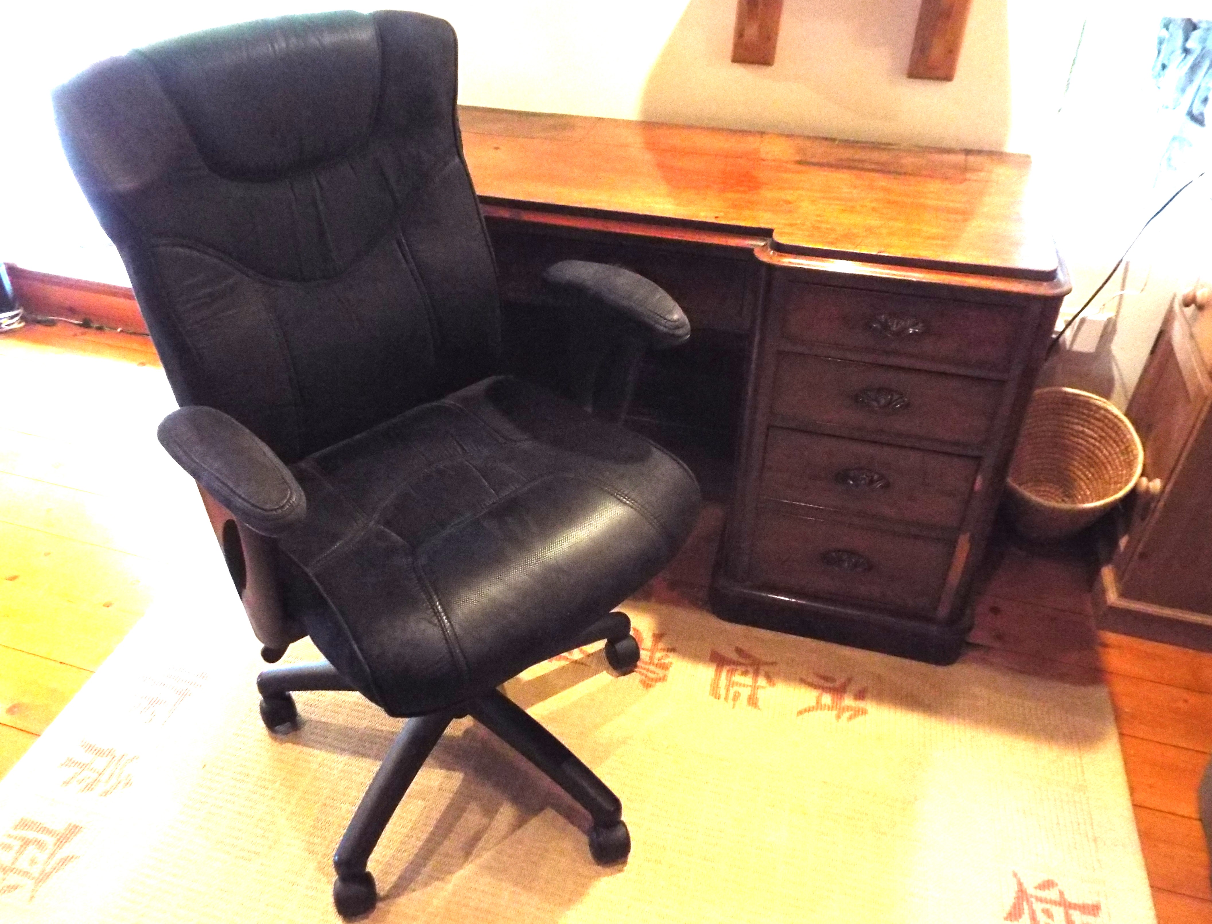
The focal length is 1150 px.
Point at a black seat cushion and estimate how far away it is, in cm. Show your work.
Position in the image: (478, 540)
Edge pixels: (307, 609), (678, 460)
Apparent span = sqrt((678 - 307)^2 + (609 - 460)^2) = 400 px
Real span: about 51.0 cm
Distance = focal length * real span / apparent span = 1150 * 51.0 / 400 = 146.6 cm
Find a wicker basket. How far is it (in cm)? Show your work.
Position in the image: (1070, 463)
Edge pixels: (1031, 539), (1102, 399)
Apparent span = sqrt((1102 - 1031)^2 + (539 - 399)^2) = 157 px
Real span: about 28.4 cm
Distance = focal length * real span / apparent span = 1150 * 28.4 / 157 = 208.0 cm
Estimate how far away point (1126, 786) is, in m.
1.730
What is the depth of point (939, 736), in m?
1.804
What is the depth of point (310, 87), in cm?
149.9
